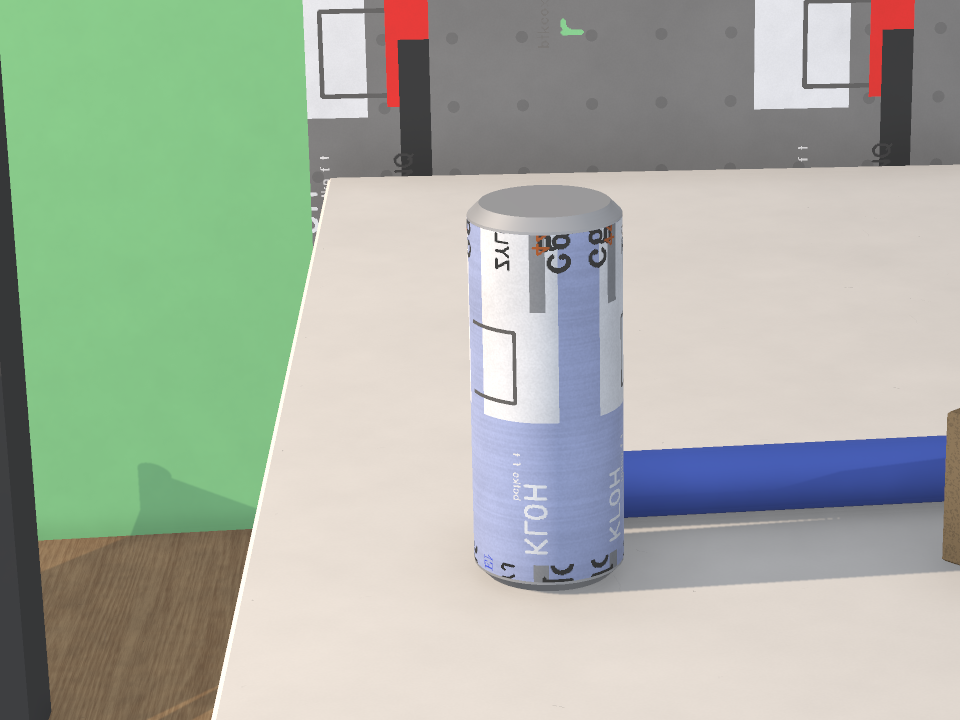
Seen from the camera, the can seen at x=546, y=385 lies at a depth of 88.0 cm.
A string stretched from the can seen at x=546, y=385 to pixel x=933, y=502 would measure 18.5 cm.
The distance between the lens and pixel x=785, y=453 is 96.5 cm.
In terms of distance to the camera, between pixel x=366, y=581 and pixel x=465, y=322 the larger belongs to pixel x=465, y=322.
From the lens, pixel x=4, y=355 is about 274.5 cm away.
Looking through the camera, pixel x=309, y=298 is about 125.7 cm away.
The distance from the camera to pixel x=951, y=396 is 109.8 cm.
